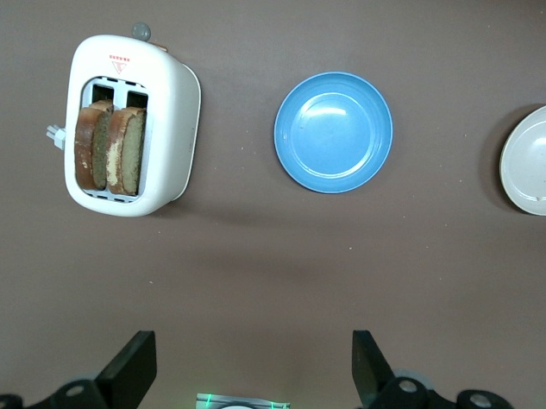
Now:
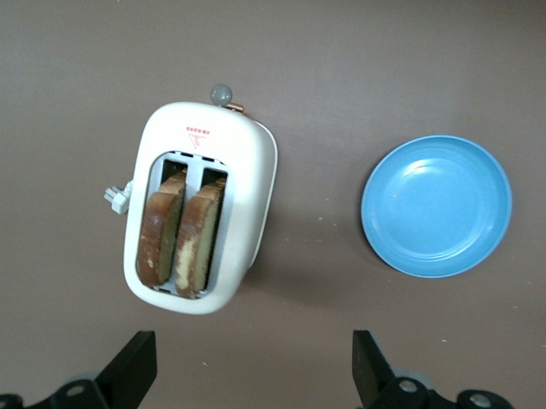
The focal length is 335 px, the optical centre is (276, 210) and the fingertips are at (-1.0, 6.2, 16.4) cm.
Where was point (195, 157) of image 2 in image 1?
[119, 82]
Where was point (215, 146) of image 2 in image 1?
[135, 71]
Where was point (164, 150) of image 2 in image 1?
[92, 75]
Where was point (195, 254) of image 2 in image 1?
[120, 154]
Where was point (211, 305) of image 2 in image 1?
[143, 207]
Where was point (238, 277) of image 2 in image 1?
[164, 184]
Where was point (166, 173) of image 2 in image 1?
[96, 98]
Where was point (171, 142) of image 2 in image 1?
[97, 69]
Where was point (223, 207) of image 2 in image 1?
[147, 124]
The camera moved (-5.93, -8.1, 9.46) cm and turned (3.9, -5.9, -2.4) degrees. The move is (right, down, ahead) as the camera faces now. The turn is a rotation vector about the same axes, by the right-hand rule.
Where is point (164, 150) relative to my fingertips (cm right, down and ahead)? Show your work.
In image 1: (92, 75)
Lens distortion: small
Corrected for the turn = (92, 75) rotated by (-3.9, 5.9, 2.4) degrees = (143, 100)
Disparity in y = 100 − 150 = -50 px
Pixels from centre = 100 − 210 = -110 px
Depth = (focal length × move down − pixels from centre × move ahead) / disparity = (335 × (-8.1) − (-110) × 9.46) / (-50) = (-2713.5 − (-1040.6)) / (-50) = -1672.9 / (-50) = 33.5 cm
Right of the camera = (x − centre x) × depth / focal length = (164 − 276) × 33.5 / 335 = -11.2 cm
Down from the camera = (y − centre y) × depth / focal length = (150 − 210) × 33.5 / 335 = -6.0 cm
Offset = (right, down, depth) − fingertips = (-11.2, -6.0, 33.5) − (-1.0, 6.2, 16.4) = (-10.2, -12.2, 17.1) cm
Between the fingers? no
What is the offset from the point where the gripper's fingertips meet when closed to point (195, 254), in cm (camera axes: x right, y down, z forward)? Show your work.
In image 1: (120, 154)
Lens distortion: small
Corrected for the turn = (120, 154) rotated by (-3.9, 5.9, 2.4) degrees = (163, 174)
Disparity in y = 174 − 254 = -80 px
Pixels from centre = 174 − 210 = -36 px
Depth = (focal length × move down − pixels from centre × move ahead) / disparity = (335 × (-8.1) − (-36) × 9.46) / (-80) = (-2713.5 − (-340.56)) / (-80) = -2372.94 / (-80) = 29.7 cm
Right of the camera = (x − centre x) × depth / focal length = (195 − 276) × 29.7 / 335 = -7.2 cm
Down from the camera = (y − centre y) × depth / focal length = (254 − 210) × 29.7 / 335 = 3.9 cm
Offset = (right, down, depth) − fingertips = (-7.2, 3.9, 29.7) − (-1.0, 6.2, 16.4) = (-6.2, -2.3, 13.3) cm
Between the fingers? no
